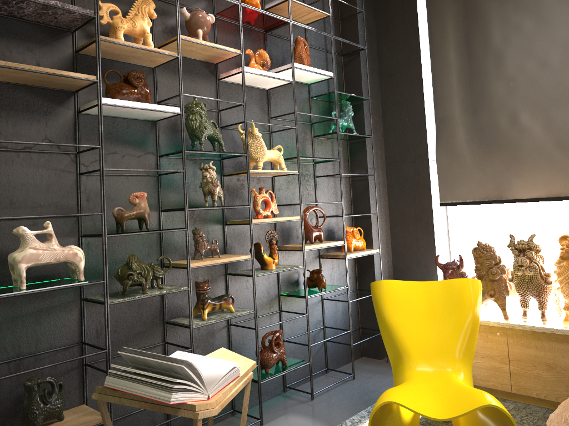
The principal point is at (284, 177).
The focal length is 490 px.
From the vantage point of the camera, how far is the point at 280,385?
11.8 ft

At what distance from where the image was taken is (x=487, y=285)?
3.29 metres

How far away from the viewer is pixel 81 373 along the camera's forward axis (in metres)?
2.58

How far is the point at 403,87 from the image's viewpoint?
446cm

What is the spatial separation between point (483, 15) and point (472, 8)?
0.41ft

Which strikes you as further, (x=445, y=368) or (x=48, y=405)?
(x=445, y=368)

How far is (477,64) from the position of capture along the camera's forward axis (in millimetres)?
3985

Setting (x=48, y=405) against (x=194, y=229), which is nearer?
(x=48, y=405)

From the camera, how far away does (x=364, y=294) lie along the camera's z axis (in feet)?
14.4

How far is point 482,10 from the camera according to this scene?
13.0 feet

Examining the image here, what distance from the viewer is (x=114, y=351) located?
2.71 meters

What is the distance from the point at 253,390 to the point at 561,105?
301 centimetres

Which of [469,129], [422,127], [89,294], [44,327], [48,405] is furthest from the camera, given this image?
[422,127]

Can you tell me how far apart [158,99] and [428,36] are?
2.65m

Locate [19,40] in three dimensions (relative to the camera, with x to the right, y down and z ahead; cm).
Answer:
(-134, -69, 249)

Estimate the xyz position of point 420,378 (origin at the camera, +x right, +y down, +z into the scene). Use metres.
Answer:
(0.75, 1.10, 2.70)

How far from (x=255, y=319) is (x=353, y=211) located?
1.67m

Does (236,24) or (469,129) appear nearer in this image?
(236,24)

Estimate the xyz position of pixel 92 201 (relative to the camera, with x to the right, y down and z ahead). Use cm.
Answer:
(-105, 13, 270)

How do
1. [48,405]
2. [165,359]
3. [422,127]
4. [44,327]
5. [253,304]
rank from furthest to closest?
[422,127] → [253,304] → [44,327] → [48,405] → [165,359]

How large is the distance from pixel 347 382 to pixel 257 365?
1.01 metres

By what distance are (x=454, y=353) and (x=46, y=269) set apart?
2.24 metres

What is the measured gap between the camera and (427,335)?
2848mm
